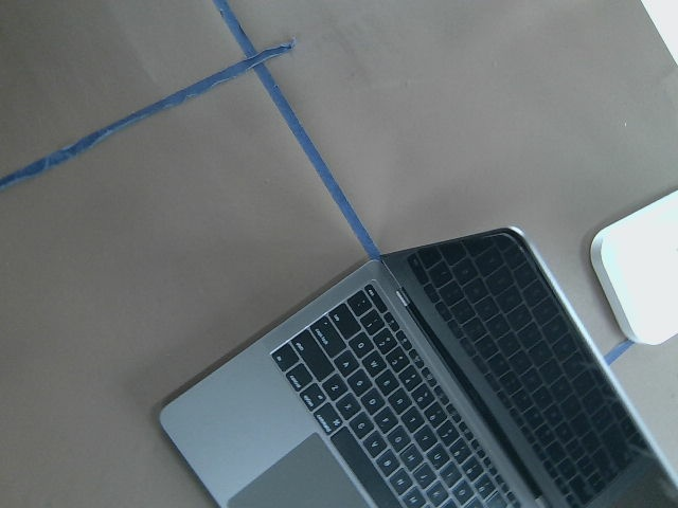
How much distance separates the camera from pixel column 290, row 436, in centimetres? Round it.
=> 39 centimetres
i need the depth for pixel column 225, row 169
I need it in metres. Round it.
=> 0.40 metres
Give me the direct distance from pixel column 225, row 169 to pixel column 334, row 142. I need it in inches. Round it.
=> 4 inches
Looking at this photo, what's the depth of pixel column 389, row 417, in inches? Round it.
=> 16 inches
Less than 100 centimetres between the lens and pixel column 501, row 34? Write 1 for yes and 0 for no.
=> 1
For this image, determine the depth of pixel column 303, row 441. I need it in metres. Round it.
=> 0.39 metres
